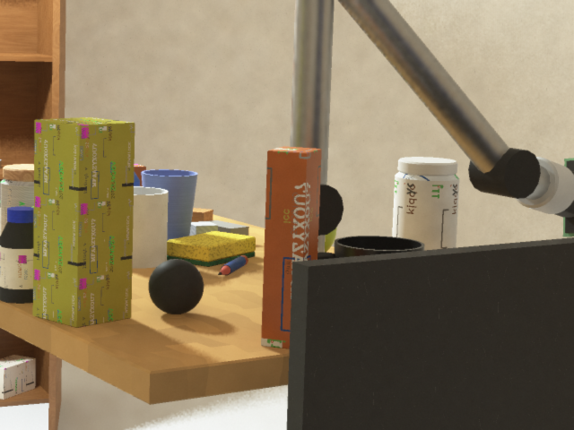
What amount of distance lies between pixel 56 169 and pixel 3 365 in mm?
2045

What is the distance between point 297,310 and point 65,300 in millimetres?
435

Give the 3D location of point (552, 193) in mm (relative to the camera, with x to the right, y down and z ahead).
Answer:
(296, -24, 1610)

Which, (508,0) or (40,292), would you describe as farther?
(508,0)

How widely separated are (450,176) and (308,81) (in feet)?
0.898

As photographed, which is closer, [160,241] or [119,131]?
[119,131]

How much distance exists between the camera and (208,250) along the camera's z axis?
1740 mm

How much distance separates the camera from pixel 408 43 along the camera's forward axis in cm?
149.5

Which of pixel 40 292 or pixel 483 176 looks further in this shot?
pixel 483 176

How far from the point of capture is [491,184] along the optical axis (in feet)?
5.094

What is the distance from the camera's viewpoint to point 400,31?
4.891ft

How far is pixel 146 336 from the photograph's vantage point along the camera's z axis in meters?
1.376

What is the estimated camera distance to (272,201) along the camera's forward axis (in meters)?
1.330

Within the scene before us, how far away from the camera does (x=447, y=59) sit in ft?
14.091

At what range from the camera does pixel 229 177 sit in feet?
13.328

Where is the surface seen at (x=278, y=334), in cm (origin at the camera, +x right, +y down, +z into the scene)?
(-0.8, 11.2, 134.5)

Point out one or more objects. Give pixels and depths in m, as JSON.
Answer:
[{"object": "box", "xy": [288, 233], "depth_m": 1.330}]

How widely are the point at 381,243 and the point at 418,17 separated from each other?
2.829 meters
